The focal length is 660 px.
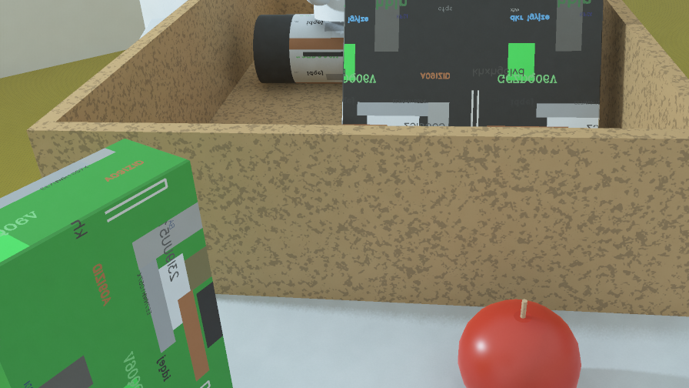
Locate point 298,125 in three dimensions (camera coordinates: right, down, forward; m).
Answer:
(-0.027, -0.040, 0.386)

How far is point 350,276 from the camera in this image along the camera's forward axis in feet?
1.392

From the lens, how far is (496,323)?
329 mm

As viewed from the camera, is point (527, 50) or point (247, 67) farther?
point (247, 67)

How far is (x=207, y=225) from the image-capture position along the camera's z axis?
1.371ft

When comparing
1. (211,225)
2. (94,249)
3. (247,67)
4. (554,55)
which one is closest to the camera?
(94,249)

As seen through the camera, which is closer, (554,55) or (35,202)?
(35,202)

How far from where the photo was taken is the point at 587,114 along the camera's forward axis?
0.518 meters

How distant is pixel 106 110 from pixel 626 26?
396 mm

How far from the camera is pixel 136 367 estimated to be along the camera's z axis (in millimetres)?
268

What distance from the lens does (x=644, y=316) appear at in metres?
0.408

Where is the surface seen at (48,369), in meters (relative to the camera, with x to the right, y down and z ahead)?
(-0.104, 0.061, 0.233)

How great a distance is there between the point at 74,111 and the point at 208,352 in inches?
8.27

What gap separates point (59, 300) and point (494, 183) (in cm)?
23.9

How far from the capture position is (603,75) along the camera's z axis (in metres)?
0.584

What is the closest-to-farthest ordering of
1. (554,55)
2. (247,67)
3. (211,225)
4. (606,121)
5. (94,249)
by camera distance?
(94,249) < (211,225) < (554,55) < (606,121) < (247,67)

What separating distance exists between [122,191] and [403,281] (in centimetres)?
22.1

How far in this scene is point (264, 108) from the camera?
705 millimetres

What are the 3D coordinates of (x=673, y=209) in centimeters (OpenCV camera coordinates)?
(18.3, 0.9, 37.0)

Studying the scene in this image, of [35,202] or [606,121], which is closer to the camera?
[35,202]

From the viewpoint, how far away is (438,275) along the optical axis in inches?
16.33

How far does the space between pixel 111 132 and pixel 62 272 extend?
181mm

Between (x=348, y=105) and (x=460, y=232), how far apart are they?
188mm
